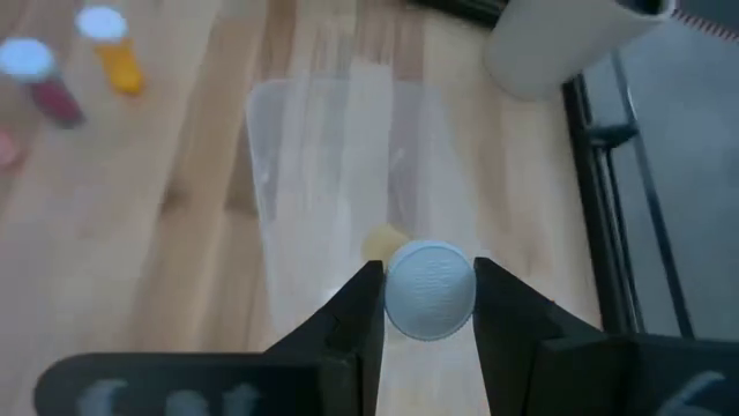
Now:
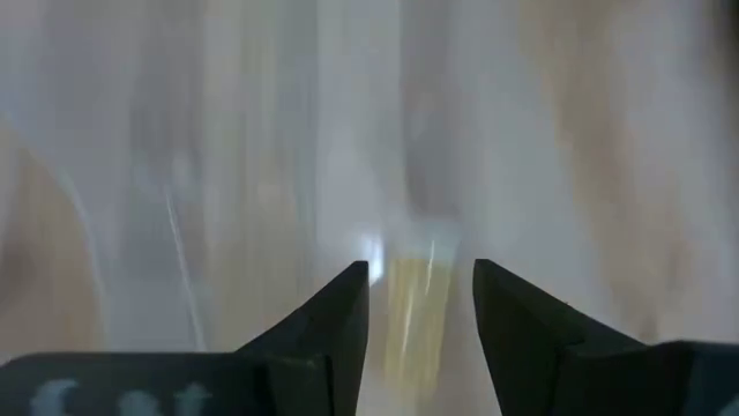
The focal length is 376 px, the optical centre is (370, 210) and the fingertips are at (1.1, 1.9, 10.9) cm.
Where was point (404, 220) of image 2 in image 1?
[385, 219]
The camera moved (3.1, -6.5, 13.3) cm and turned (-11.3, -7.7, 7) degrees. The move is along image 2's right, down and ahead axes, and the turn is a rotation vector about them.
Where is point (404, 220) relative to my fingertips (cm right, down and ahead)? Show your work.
In image 1: (385, 219)
Lens distortion: small
With the camera's turn undone = (385, 219) rotated by (11.3, 7.7, -7) degrees = (433, 139)
Disparity in y = 139 - 220 = -81 px
Pixels from centre = 139 - 210 = -71 px
Depth = (focal length * move down - pixels from centre * move ahead) / disparity = (376 * (-6.5) - (-71) * 13.3) / (-81) = (-2444 - (-944.3)) / (-81) = -1499.7 / (-81) = 18.5 cm
Right of the camera = (x - centre x) * depth / focal length = (404 - 370) * 18.5 / 376 = 1.7 cm
Down from the camera = (y - centre y) * depth / focal length = (220 - 210) * 18.5 / 376 = 0.5 cm
Offset = (right, down, depth) - fingertips = (1.7, 0.5, 18.5) - (1.1, 1.9, 10.9) = (0.6, -1.4, 7.6) cm
Is that point where the fingertips would close? no
